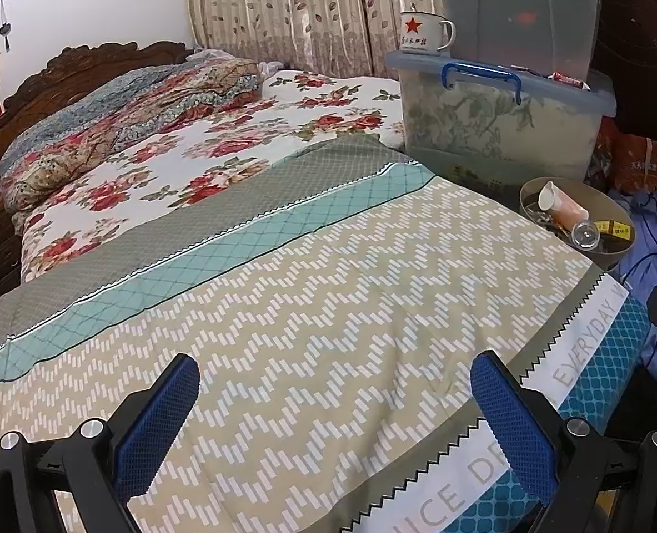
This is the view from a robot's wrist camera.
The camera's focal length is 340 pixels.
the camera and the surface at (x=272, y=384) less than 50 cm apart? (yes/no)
yes
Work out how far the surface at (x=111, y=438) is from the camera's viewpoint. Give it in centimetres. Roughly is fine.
6 cm
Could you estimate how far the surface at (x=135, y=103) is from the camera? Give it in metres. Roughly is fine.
1.45 m
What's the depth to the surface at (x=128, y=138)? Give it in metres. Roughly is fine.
1.18 m
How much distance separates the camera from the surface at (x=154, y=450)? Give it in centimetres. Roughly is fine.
8 cm
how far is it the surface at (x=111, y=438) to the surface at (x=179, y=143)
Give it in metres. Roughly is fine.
1.22 m
